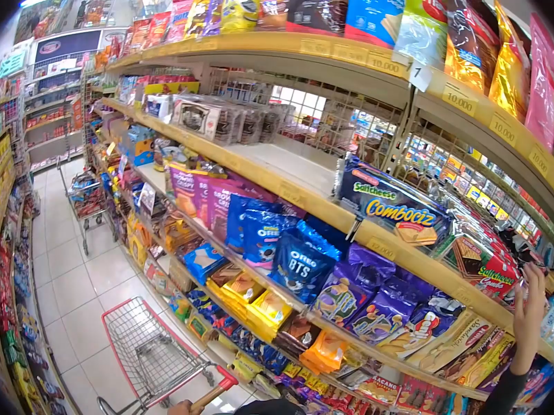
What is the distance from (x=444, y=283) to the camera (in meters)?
0.243

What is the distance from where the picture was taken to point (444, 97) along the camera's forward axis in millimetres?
181

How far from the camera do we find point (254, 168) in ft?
1.252

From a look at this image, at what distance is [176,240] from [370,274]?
0.681 m

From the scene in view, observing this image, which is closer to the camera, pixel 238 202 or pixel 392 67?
pixel 392 67

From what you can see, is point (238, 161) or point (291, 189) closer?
point (291, 189)

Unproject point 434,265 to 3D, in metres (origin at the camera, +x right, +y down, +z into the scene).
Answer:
(0.240, 0.088, 0.250)

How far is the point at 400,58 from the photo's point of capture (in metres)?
0.190

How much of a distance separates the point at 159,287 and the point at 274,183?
42.70 inches

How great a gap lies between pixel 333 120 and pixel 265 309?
59.5 centimetres

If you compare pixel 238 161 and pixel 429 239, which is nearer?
pixel 429 239

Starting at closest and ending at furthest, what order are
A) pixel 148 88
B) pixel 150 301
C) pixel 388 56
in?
pixel 388 56 → pixel 148 88 → pixel 150 301

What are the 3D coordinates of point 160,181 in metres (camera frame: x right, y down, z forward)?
(-0.459, -0.104, 0.745)

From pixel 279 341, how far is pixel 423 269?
0.428 meters

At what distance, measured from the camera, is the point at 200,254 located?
65.9 cm

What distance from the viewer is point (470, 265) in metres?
0.211

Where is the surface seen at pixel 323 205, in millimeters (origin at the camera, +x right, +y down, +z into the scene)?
(73, -4, 332)

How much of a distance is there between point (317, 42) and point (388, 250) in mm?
337

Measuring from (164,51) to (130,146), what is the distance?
1.609 feet

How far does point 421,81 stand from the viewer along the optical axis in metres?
0.189

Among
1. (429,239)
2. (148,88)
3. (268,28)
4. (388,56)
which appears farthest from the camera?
(148,88)

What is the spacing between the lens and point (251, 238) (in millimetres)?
482

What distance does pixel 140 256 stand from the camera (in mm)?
1081
